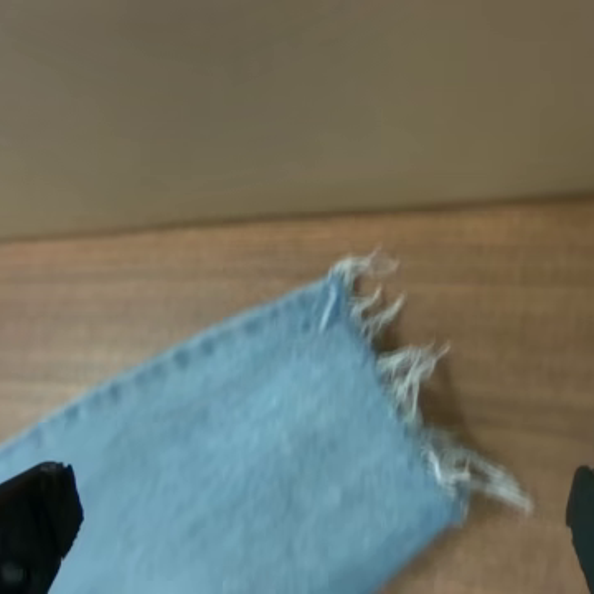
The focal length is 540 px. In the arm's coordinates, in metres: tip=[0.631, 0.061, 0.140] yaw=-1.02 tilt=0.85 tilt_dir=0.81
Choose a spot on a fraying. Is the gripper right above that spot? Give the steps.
Fraying: pixel (462, 469)
Where the gripper would land: (421, 503)
Error right in the image ≈ 0.018 m
Error up in the image ≈ 0.014 m
Image right, in the arm's axes = (cos(yaw), sin(yaw)) = (cos(-1.02), sin(-1.02)) = (0.523, -0.852)
Image up, in the arm's axes = (-sin(yaw), cos(yaw)) = (0.852, 0.523)
Move = error right · image right + error up · image up = 0.018 · (0.523, -0.852) + 0.014 · (0.852, 0.523) = (0.021, -0.008) m
Goal = tip + move = (0.631, 0.061) + (0.021, -0.008) = (0.652, 0.053) m
Length of the move = √(0.021² + (-0.008)²) = 0.022 m
Lined up (within 0.02 m)? 0.022 ≥ 0.02, so no
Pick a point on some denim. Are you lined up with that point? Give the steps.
Denim: pixel (271, 484)
Where the gripper would land: (421, 503)
Error right in the image ≈ -0.069 m
Error up in the image ≈ 0.008 m
Image right, in the arm's axes = (cos(yaw), sin(yaw)) = (cos(-1.02), sin(-1.02)) = (0.523, -0.852)
Image up, in the arm's axes = (-sin(yaw), cos(yaw)) = (0.852, 0.523)
Move = error right · image right + error up · image up = -0.069 · (0.523, -0.852) + 0.008 · (0.852, 0.523) = (-0.029, 0.063) m
Goal = tip + move = (0.631, 0.061) + (-0.029, 0.063) = (0.602, 0.124) m
Length of the move = √((-0.029)² + 0.063²) = 0.069 m
Lined up (within 0.02 m)? 0.069 ≥ 0.02, so no
